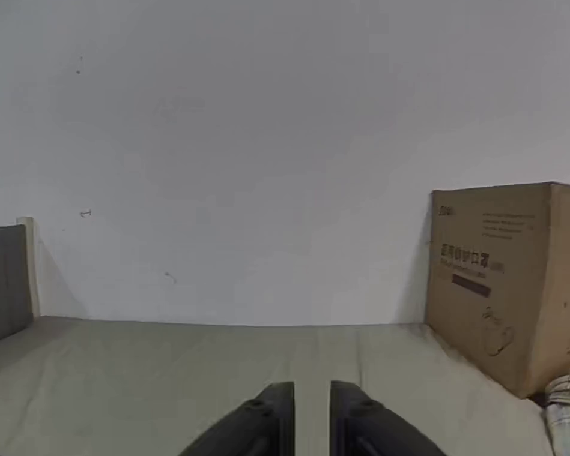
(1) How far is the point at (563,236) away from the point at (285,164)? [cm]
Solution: 84.9cm.
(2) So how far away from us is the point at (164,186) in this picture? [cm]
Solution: 112.4cm.
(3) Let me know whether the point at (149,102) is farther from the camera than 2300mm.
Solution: No.
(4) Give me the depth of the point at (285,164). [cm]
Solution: 113.5cm.
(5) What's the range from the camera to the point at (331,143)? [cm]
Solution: 113.6cm.
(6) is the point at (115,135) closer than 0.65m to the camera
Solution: No.
